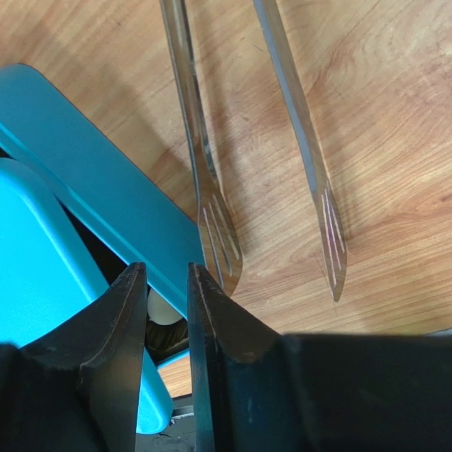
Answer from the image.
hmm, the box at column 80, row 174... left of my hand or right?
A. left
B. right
A.
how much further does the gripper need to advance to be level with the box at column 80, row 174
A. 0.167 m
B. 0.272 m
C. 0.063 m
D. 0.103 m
C.
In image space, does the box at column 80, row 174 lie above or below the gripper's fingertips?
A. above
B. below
A.
